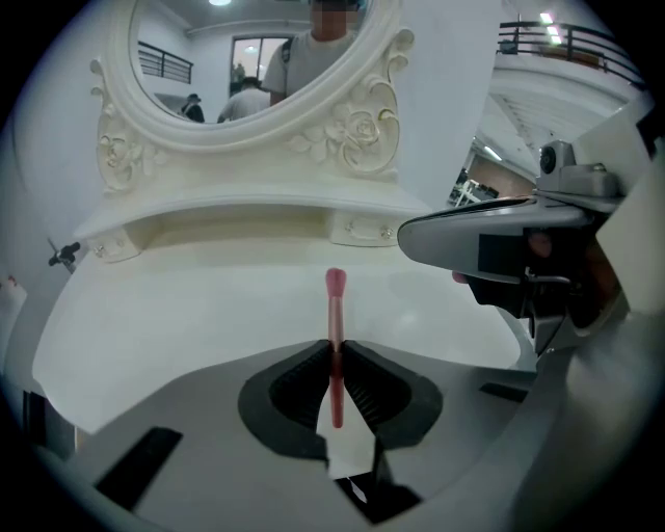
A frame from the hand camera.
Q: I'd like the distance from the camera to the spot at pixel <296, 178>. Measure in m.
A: 0.276 metres.
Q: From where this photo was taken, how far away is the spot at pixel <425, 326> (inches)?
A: 7.4 inches.
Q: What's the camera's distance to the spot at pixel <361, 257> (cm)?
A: 27.3 centimetres.
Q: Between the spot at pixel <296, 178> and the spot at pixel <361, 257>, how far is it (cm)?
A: 19.4 centimetres.
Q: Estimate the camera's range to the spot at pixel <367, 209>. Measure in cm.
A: 22.2 centimetres.
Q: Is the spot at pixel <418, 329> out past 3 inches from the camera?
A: Yes.
